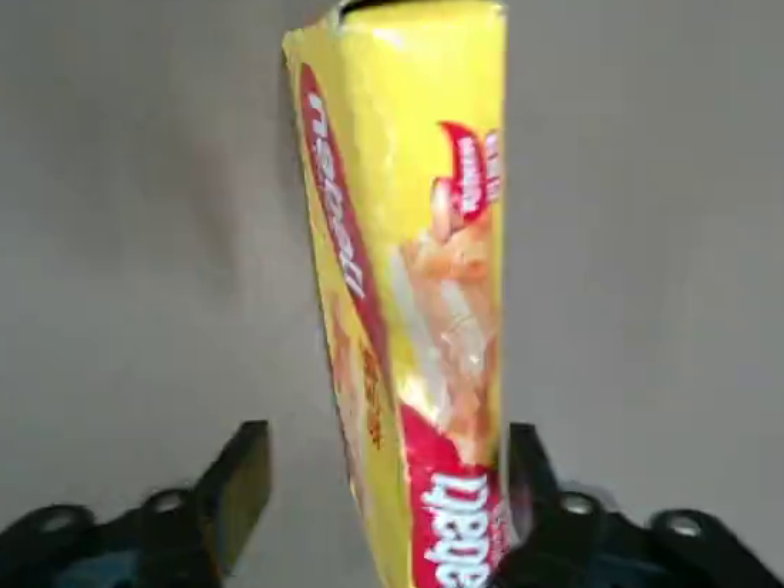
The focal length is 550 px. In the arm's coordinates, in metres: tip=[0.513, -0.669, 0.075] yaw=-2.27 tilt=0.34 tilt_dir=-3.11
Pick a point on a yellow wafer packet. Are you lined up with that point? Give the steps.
Yellow wafer packet: pixel (411, 301)
Where the gripper would land: (391, 443)
Offset right in the picture ≈ 0.002 m
Offset up in the picture ≈ 0.057 m
Picture right, in the arm's axes = (cos(yaw), sin(yaw)) = (cos(-2.27), sin(-2.27)) = (-0.644, -0.765)
Picture up, in the arm's axes = (-sin(yaw), cos(yaw)) = (0.765, -0.644)
Move = offset right × picture right + offset up × picture up = 0.002 × (-0.644, -0.765) + 0.057 × (0.765, -0.644) = (0.042, -0.038) m
Goal = tip + move = (0.513, -0.669) + (0.042, -0.038) = (0.555, -0.707) m
Distance to move = √(0.042² + (-0.038)²) = 0.057 m
Lined up (within 0.02 m)? 0.057 ≥ 0.02, so no
